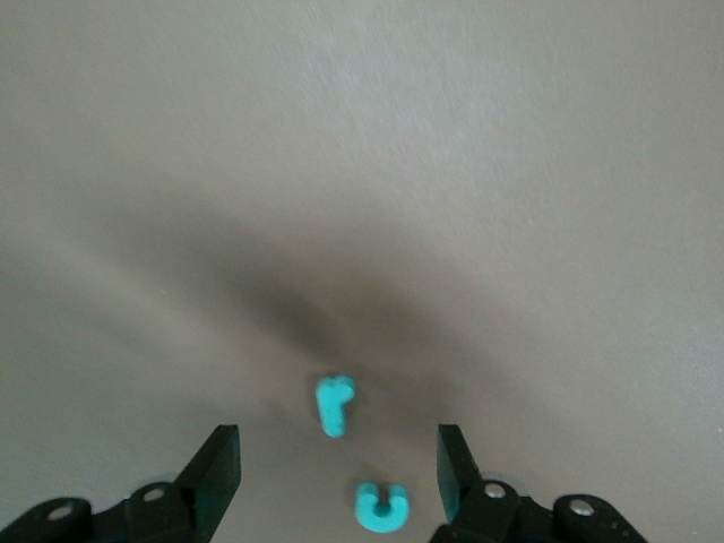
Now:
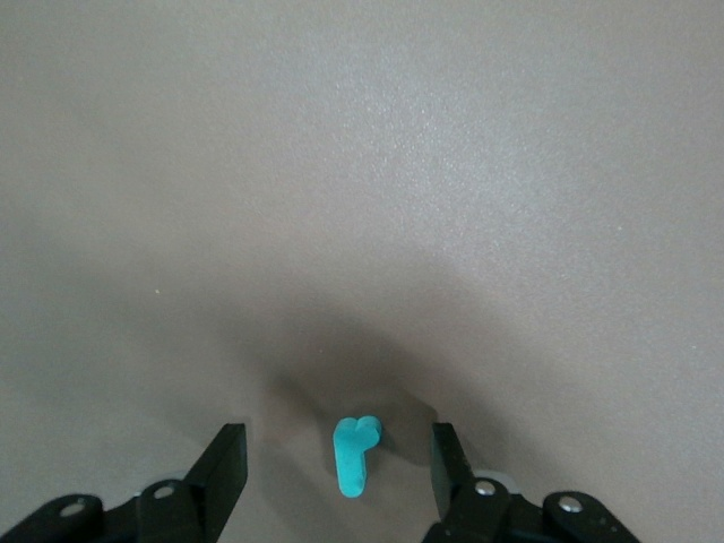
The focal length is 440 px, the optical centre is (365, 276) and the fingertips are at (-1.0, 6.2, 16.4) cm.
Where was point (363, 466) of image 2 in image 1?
[342, 414]
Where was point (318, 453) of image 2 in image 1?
[302, 403]
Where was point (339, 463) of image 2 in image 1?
[322, 411]
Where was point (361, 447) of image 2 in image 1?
[339, 400]
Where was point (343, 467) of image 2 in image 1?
[325, 415]
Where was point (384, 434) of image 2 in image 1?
[357, 389]
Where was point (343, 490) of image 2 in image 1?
[327, 432]
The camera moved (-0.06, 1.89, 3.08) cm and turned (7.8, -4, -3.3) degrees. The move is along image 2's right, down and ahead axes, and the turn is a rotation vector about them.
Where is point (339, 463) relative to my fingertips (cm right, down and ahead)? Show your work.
In image 1: (322, 411)
Lens distortion: small
With the camera's turn undone = (322, 411) rotated by (-7.8, 4, 3.3) degrees = (342, 477)
Disparity in y = 477 - 463 = 14 px
Pixels from centre = 477 - 276 = 201 px
Depth = (focal length · move down - pixels from centre · move ahead) / disparity = (440 · 1.89 - 201 · 3.08) / 14 = (831.6 - 619.08) / 14 = 212.52 / 14 = 15.2 cm
Right of the camera = (x - centre x) · depth / focal length = (339 - 365) · 15.2 / 440 = -0.9 cm
Down from the camera = (y - centre y) · depth / focal length = (463 - 276) · 15.2 / 440 = 6.5 cm
From the fingertips = (right, down, depth) - fingertips = (-0.9, 6.5, 15.2) - (-1.0, 6.2, 16.4) = (0.1, 0.3, -1.2) cm
If I closed now, would that point be between the fingertips? yes
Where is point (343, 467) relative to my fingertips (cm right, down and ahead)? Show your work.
In image 1: (325, 415)
Lens distortion: small, but the parallax is too slight for a reliable depth
Estimated depth ≈ 14.5 cm
Right of the camera = (x - centre x) · depth / focal length = (343 - 365) · 14.5 / 440 = -0.7 cm
Down from the camera = (y - centre y) · depth / focal length = (467 - 276) · 14.5 / 440 = 6.3 cm
From the fingertips = (right, down, depth) - fingertips = (-0.7, 6.3, 14.5) - (-1.0, 6.2, 16.4) = (0.3, 0.1, -1.9) cm
If I closed now, would that point be between the fingertips? yes
